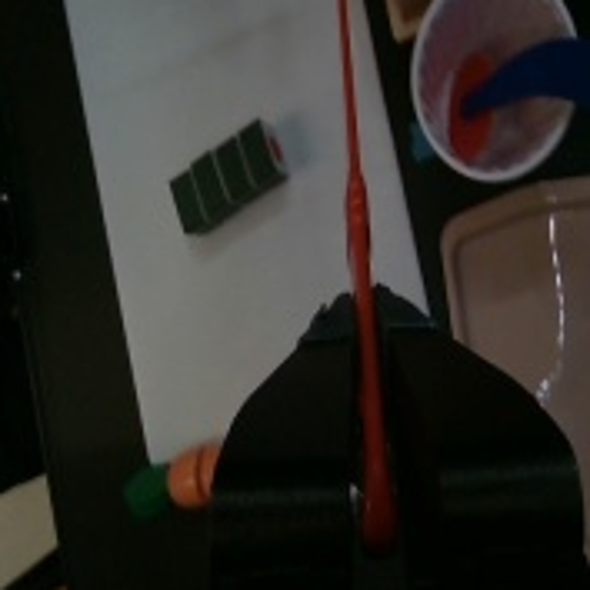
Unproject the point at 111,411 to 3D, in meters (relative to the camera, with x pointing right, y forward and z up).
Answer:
(-0.173, 0.517, -0.083)

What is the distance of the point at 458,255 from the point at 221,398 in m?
0.230

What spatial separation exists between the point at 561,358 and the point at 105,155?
1.409 ft

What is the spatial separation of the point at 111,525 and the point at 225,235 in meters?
0.238

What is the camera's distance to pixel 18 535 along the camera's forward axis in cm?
121.2

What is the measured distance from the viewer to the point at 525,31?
331mm

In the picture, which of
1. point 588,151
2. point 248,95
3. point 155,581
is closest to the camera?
point 588,151

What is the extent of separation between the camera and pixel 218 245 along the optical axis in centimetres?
47.7

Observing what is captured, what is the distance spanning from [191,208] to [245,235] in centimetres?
5.3

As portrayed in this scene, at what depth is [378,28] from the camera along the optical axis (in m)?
0.430

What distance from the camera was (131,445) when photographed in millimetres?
512

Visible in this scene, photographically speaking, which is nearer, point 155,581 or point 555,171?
point 555,171

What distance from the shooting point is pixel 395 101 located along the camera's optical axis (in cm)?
42.9

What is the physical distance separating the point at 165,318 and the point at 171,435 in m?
0.081

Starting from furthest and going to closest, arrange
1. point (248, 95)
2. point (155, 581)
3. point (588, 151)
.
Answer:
point (155, 581) → point (248, 95) → point (588, 151)

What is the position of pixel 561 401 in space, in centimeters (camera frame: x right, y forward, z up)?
(21.4, 40.3, -6.4)

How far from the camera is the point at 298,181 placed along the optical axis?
1.491 ft

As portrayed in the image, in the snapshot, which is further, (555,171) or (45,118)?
(45,118)

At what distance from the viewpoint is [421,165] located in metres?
0.426

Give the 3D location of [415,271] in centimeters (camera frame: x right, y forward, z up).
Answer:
(10.1, 43.1, 1.5)

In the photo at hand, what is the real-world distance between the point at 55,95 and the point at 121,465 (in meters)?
0.276

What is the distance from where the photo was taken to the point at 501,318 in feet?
1.354

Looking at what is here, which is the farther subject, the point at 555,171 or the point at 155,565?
the point at 155,565
